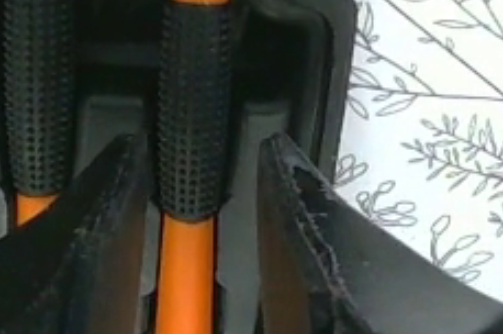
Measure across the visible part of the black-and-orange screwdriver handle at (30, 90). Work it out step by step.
Real size ≈ 1.3 cm
Opposite edges: (5, 90), (73, 90)
Apparent size = 73 - 5 = 68 px
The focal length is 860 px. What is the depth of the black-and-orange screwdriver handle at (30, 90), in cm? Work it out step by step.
Depth = focal length × real size / apparent size = 860 × 1.3 / 68 = 16.4 cm
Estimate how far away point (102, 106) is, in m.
0.17
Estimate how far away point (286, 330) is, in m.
0.10
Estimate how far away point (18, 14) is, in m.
0.16
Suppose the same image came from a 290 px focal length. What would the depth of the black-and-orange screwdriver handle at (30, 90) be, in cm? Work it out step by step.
Depth = focal length × real size / apparent size = 290 × 1.3 / 68 = 5.5 cm
